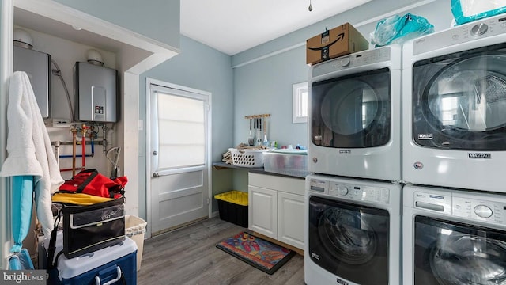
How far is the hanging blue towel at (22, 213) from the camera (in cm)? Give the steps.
Endpoints: (21, 175), (20, 251)
True size ≈ 33.3 cm
Apparent size = √((21 - 20)² + (251 - 175)²) = 76 px
Focal length ≈ 210 px
Depth = focal length · true size / apparent size = 210 · 33.3 / 76 = 92.0 cm
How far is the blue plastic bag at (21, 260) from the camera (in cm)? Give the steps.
Endpoints: (8, 261), (32, 261)
True size ≈ 14.2 cm
Apparent size = 32 - 8 = 24 px
Depth = focal length · true size / apparent size = 210 · 14.2 / 24 = 124.2 cm
